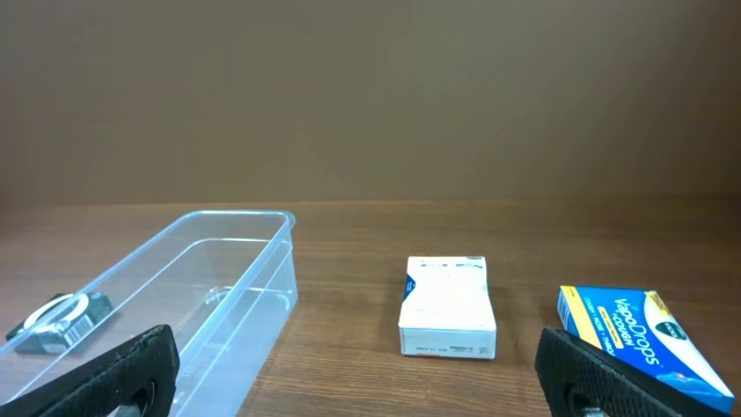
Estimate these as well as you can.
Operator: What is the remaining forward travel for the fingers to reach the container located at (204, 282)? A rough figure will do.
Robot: 0.28 metres
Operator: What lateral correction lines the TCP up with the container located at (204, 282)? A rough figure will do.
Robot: 0.19 metres to the left
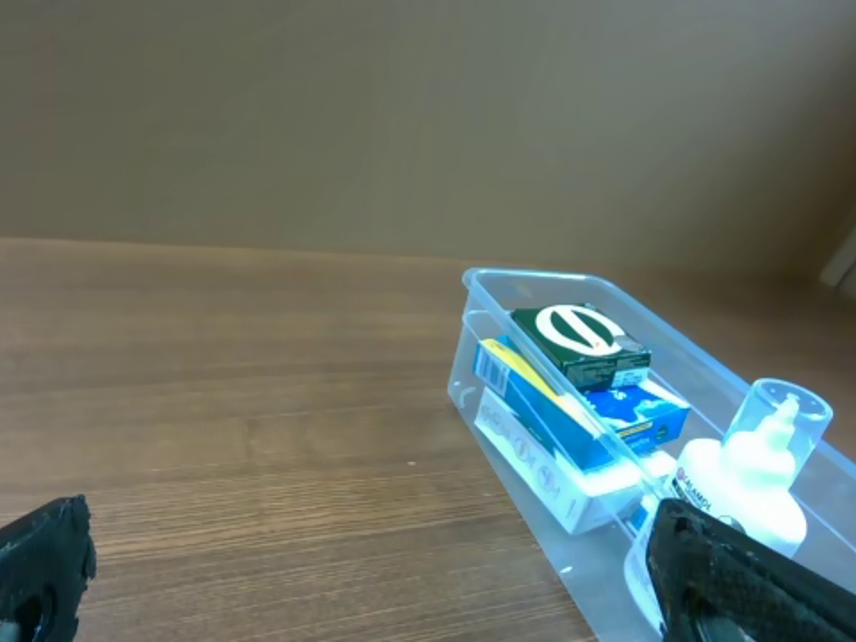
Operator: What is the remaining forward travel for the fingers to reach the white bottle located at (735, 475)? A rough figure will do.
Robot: 0.13 metres
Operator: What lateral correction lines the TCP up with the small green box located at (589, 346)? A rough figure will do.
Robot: 0.13 metres to the right
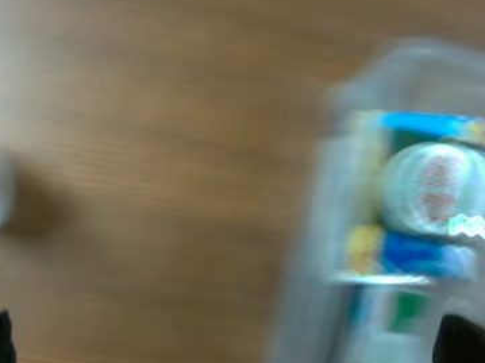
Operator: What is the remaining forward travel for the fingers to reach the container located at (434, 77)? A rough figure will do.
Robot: 0.30 metres
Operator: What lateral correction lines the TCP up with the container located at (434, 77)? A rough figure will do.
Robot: 0.18 metres to the right
